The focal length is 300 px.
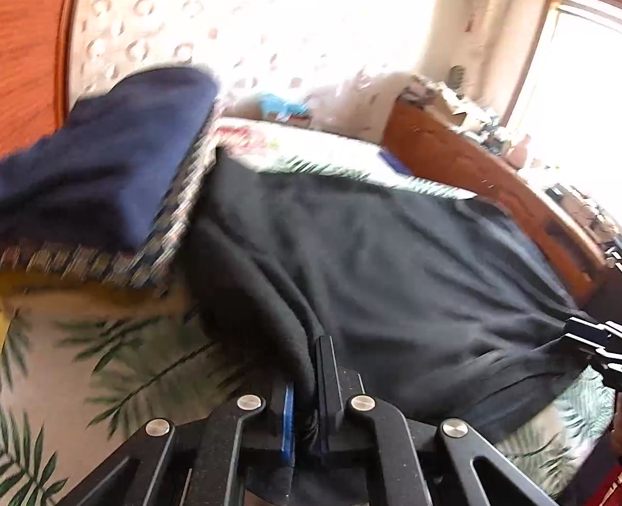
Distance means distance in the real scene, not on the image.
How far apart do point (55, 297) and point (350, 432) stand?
19.2 cm

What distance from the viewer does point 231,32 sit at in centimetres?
143.5

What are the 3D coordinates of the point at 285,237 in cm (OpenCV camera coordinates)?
(-1.9, -1.2, 23.2)

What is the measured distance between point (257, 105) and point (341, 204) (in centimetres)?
181.4

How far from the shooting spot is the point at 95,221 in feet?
0.38

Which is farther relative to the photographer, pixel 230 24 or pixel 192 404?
pixel 230 24

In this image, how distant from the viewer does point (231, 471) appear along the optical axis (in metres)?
0.05

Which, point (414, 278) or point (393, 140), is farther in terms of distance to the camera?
point (393, 140)

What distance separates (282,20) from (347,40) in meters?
0.46

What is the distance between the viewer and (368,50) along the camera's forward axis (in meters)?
1.70

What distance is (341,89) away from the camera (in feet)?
6.14

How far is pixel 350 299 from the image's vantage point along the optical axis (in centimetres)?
20.8

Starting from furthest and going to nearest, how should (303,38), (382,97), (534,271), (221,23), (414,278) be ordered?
(382,97) → (303,38) → (221,23) → (534,271) → (414,278)

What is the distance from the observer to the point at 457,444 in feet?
0.18

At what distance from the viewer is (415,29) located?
64.63 inches

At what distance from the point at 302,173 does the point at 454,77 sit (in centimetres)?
230.0

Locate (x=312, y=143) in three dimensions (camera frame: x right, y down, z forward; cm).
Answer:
(0.7, -48.8, 126.9)

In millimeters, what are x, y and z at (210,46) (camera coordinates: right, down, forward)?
(-611, -1300, 1459)

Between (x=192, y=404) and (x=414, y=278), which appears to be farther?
(x=414, y=278)

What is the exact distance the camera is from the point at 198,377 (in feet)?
0.48

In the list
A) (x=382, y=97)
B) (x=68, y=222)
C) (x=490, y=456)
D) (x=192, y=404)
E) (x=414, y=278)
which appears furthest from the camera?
(x=382, y=97)

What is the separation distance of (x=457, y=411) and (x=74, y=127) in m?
0.34

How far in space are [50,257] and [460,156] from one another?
1845 mm
